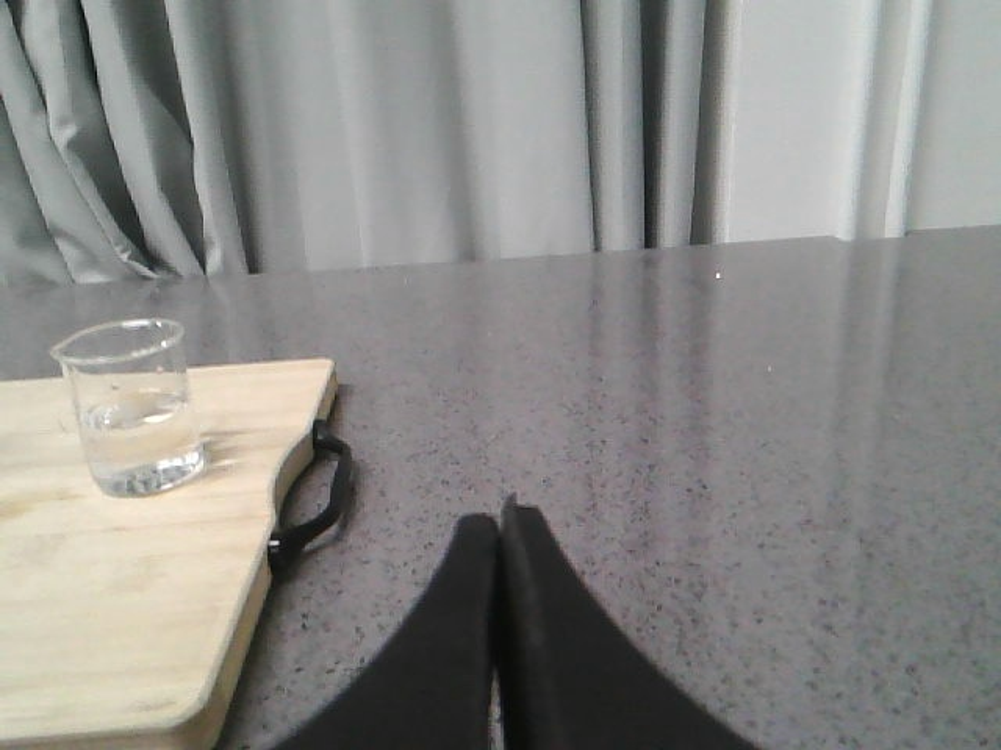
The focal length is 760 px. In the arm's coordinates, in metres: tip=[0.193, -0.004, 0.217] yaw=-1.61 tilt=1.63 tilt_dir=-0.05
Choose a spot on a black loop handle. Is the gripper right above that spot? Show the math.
Black loop handle: pixel (315, 494)
Spot straight below the gripper: below the picture
Error right in the picture: about -0.091 m
Error up in the picture: about 0.211 m
Picture right, in the arm's axes = (cos(yaw), sin(yaw)) = (cos(-1.61), sin(-1.61)) = (-0.039, -0.999)
Picture up, in the arm's axes = (-sin(yaw), cos(yaw)) = (0.999, -0.039)
Move = error right * picture right + error up * picture up = -0.091 * (-0.039, -0.999) + 0.211 * (0.999, -0.039) = (0.214, 0.083) m
Goal = tip + move = (0.193, -0.004) + (0.214, 0.083) = (0.407, 0.079) m
Distance to move = sqrt(0.214^2 + 0.083^2) = 0.230 m
Lined up (within 0.02 m)? 0.230 >= 0.02, so no
